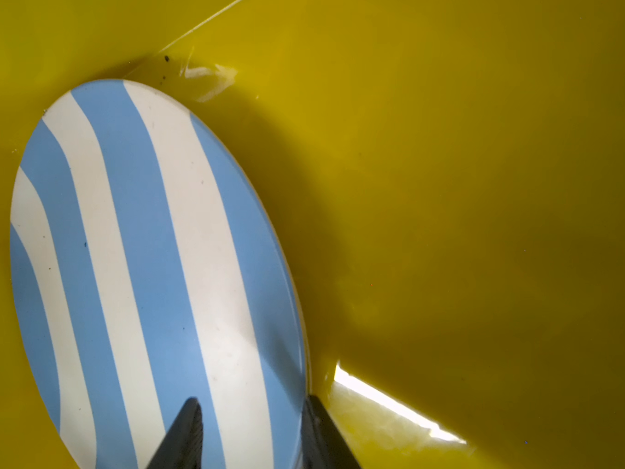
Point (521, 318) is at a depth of 0.09 m.
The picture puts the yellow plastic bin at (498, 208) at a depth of 0.09 m.
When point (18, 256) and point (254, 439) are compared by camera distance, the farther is point (18, 256).
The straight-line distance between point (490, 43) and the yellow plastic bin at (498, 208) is 0.04 m.
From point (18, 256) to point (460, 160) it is 0.24 m.
